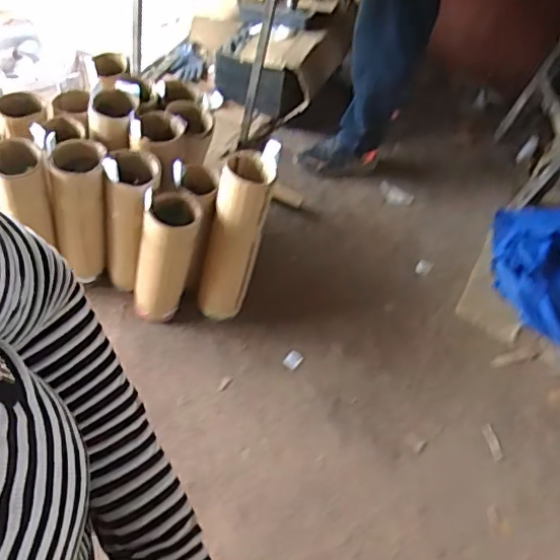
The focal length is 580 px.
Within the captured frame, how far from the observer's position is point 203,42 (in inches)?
87.59

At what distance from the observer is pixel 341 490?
146.0cm

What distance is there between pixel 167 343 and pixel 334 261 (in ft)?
1.960

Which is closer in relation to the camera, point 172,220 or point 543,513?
point 172,220

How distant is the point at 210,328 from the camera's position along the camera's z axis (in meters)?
1.593

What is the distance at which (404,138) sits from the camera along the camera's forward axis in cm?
219.4

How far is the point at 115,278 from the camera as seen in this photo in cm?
156.8

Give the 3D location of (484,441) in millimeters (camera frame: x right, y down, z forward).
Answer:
(527, 429, 1635)

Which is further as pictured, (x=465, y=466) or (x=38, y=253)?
(x=465, y=466)

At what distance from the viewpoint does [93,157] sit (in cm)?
135.0

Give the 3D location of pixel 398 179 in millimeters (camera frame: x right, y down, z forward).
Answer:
(396, -349, 2123)

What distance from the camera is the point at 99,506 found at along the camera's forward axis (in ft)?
1.325

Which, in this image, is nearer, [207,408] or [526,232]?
[207,408]

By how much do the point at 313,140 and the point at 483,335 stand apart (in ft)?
2.685

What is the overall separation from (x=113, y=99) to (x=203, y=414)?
2.738 ft

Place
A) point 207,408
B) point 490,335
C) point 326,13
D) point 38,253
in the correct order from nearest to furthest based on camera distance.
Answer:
point 38,253, point 207,408, point 490,335, point 326,13

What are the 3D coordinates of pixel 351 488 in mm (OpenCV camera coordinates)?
(168, 514, 1469)

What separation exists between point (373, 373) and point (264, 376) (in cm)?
31.6

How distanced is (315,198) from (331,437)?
81.0cm

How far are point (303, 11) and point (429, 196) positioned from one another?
769 millimetres

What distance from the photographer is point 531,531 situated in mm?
1520

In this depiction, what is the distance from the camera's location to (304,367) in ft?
5.373

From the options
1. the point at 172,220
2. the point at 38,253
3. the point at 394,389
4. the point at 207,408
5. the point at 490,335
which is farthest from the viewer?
the point at 490,335
